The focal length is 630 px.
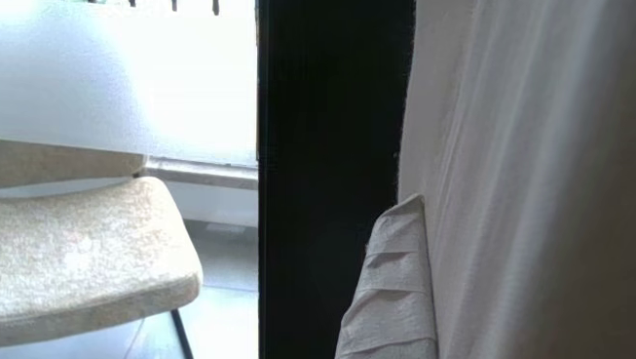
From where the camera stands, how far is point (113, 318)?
1.379 m

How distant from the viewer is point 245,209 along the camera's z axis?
2.062 m

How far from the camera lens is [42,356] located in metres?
1.683

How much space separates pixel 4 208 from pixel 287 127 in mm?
1556

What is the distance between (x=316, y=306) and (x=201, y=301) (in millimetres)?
1575

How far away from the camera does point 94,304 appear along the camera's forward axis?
4.461ft

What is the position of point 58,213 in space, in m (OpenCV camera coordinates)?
(-0.648, 0.091, 1.639)

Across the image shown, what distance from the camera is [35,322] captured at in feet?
4.349

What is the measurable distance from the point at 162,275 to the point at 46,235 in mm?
342

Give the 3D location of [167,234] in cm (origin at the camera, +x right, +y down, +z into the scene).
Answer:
(-36.3, 13.8, 155.3)

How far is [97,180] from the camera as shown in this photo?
5.875ft

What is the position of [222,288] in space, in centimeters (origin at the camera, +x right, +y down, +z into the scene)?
(-28.7, 33.2, 190.3)

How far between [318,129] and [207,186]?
1.751m

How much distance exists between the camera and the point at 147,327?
1.784 m

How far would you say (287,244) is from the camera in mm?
327

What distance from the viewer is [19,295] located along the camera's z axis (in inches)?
53.51
